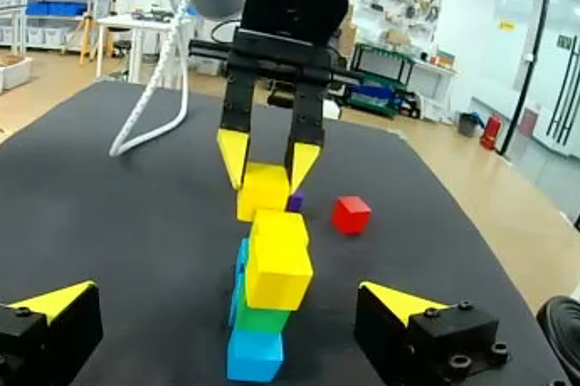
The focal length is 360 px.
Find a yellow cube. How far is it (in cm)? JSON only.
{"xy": [266, 185], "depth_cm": 23.4}
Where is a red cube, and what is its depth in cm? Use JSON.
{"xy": [352, 213], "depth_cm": 36.3}
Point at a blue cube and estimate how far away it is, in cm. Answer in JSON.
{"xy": [254, 353], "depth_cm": 19.3}
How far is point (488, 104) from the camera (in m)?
4.037
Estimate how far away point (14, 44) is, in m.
3.502
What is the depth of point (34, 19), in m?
3.993
